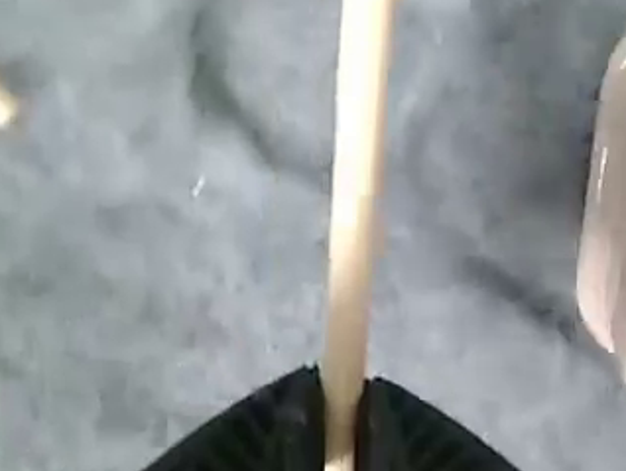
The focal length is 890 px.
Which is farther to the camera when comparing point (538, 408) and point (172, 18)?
point (538, 408)

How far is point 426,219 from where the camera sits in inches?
6.37

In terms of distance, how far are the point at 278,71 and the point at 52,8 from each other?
1.48 inches

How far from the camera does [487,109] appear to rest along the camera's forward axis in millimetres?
151

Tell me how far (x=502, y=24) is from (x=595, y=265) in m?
0.047

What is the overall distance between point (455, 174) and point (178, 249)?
0.053m

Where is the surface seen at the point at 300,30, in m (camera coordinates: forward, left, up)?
(0.147, 0.002, 0.033)

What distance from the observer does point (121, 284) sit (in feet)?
0.571

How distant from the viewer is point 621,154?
141mm

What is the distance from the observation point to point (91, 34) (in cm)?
15.1

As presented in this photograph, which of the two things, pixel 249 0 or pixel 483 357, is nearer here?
pixel 249 0

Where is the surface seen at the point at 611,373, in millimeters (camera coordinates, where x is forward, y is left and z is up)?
(174, -59, -27)

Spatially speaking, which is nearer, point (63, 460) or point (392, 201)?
point (392, 201)

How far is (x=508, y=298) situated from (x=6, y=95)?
0.097 metres

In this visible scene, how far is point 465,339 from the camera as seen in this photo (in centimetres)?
17.3

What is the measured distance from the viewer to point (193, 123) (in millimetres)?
157

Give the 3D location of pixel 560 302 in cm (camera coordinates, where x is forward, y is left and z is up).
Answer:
(16.8, -4.7, -1.3)

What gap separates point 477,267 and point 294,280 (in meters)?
0.035

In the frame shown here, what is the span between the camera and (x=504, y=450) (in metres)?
0.185

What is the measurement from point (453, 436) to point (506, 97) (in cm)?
6.3

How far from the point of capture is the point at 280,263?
0.553ft
